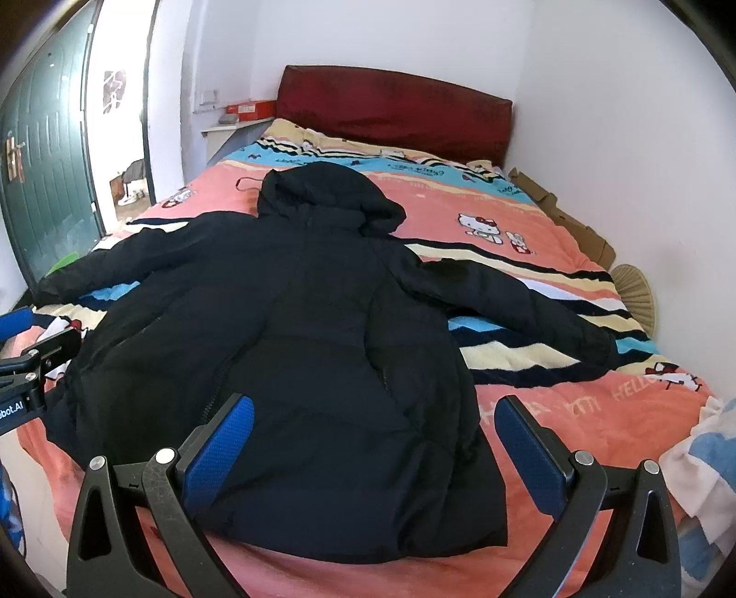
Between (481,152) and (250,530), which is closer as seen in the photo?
(250,530)

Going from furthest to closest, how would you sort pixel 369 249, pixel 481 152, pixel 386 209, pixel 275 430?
pixel 481 152 → pixel 386 209 → pixel 369 249 → pixel 275 430

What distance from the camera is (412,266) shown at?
1.773ft

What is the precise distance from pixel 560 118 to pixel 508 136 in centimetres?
58.4

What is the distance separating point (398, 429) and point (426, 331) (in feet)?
0.567

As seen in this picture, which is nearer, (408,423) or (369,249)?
(408,423)

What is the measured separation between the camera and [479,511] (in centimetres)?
17.2

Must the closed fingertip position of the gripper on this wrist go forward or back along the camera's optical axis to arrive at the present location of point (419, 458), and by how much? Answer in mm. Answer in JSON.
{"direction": "forward", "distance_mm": 85}

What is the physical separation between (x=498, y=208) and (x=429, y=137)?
82.5cm

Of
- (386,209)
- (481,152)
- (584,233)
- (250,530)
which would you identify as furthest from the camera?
(481,152)

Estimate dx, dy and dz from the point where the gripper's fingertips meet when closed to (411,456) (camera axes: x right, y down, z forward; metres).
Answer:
(0.030, 0.083, 0.086)

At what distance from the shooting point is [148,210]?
0.642 metres

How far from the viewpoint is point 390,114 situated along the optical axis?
54.91 inches

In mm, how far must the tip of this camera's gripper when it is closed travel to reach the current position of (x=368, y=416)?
132

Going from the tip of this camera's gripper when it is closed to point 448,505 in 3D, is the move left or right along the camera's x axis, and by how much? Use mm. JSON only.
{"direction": "right", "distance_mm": 56}

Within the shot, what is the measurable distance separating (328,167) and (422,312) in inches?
20.30

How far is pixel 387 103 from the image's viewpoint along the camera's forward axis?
1.356 m

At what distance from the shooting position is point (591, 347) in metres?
0.397

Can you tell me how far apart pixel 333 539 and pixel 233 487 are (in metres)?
0.082

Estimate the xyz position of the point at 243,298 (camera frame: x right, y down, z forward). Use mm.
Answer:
(-196, -22, 391)

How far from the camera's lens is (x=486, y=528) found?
0.162 meters

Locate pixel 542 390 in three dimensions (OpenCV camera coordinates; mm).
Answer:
(230, 105, 329)

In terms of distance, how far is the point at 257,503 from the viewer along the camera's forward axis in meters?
0.158

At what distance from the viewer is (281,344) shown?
12.30 inches

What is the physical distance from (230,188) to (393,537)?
0.999 metres

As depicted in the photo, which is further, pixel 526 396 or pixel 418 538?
pixel 526 396

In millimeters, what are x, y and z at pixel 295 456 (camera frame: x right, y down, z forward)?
(-62, 112, 197)
